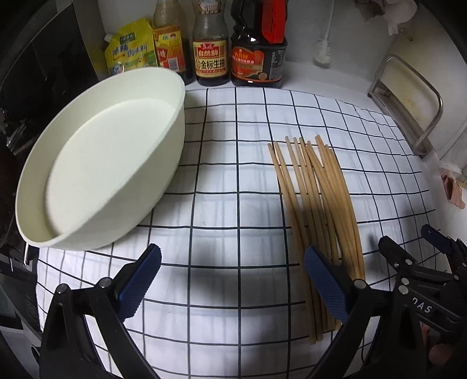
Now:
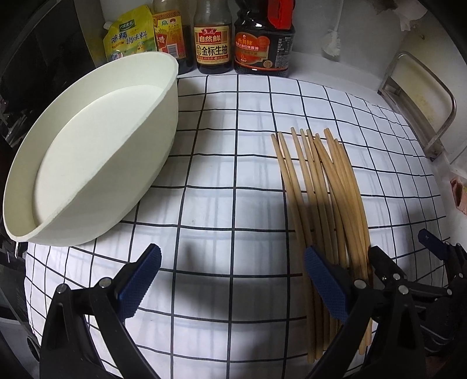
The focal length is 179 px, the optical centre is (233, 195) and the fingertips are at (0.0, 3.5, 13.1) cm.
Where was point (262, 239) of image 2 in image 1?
[264, 235]
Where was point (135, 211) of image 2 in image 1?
[150, 216]
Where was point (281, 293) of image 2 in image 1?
[282, 281]
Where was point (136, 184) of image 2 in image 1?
[153, 192]
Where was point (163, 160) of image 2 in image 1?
[174, 170]
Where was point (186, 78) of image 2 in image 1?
[188, 92]
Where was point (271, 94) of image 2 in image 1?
[266, 105]
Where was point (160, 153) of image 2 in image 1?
[172, 164]
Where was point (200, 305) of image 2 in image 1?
[212, 295]
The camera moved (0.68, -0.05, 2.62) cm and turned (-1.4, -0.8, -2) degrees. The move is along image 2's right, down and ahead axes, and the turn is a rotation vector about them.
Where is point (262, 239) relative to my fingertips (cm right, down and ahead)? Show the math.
Same point in image 1: (264, 235)
Lens distortion: small
Without the rotation = (264, 235) rotated by (1.4, 0.8, 2) degrees = (265, 232)
Disparity in y = 232 - 239 = -7 px, too small to triangulate
Depth by eye ≈ 14.6 cm
Right of the camera ≈ 2.5 cm
Down from the camera ≈ 3.7 cm
From the fingertips = (right, down, depth) - fingertips = (2.5, 3.7, 14.6) - (0.0, 3.5, 13.1) = (2.5, 0.2, 1.5) cm
Between the fingers? maybe
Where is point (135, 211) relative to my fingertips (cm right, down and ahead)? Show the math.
Same point in image 1: (150, 216)
Lens distortion: too large to triangulate
Depth by eye ≈ 15.5 cm
Right of the camera ≈ -9.4 cm
Down from the camera ≈ 1.5 cm
From the fingertips = (right, down, depth) - fingertips = (-9.4, 1.5, 15.5) - (0.0, 3.5, 13.1) = (-9.4, -2.0, 2.4) cm
Between the fingers? no
